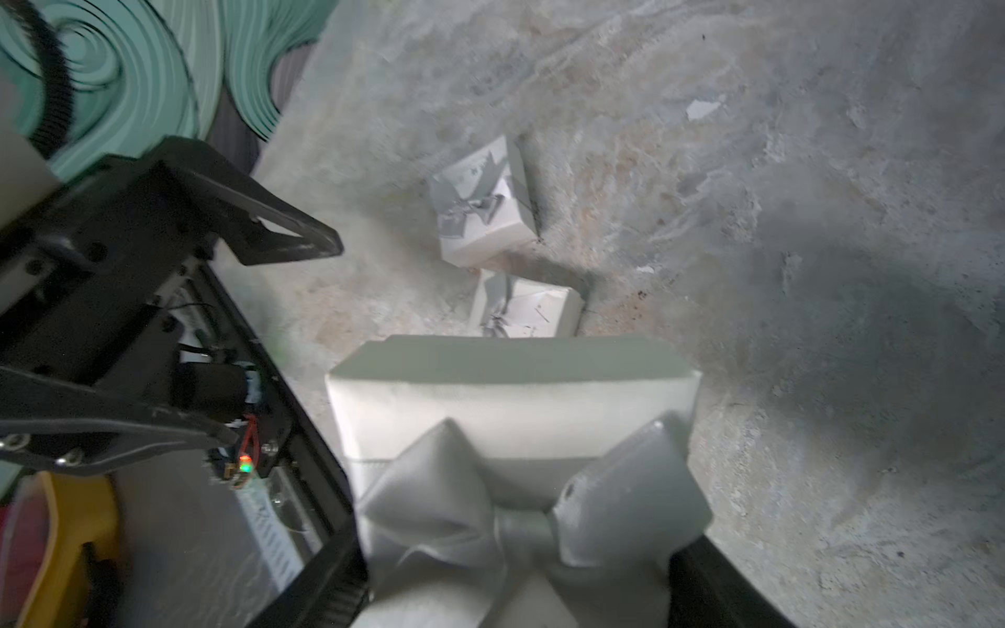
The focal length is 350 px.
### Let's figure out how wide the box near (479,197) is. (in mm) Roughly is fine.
78

